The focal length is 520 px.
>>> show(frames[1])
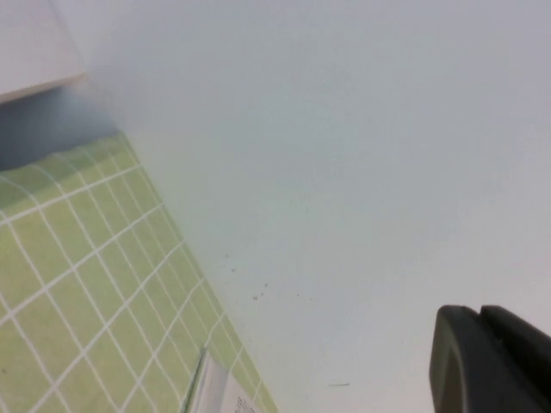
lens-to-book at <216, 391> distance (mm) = 491
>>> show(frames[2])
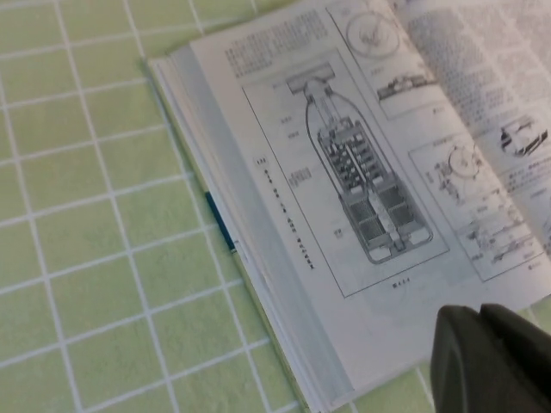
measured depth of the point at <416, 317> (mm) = 336
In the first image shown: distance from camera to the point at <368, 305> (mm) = 599
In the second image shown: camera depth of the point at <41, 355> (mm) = 300
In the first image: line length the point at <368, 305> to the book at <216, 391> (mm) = 204
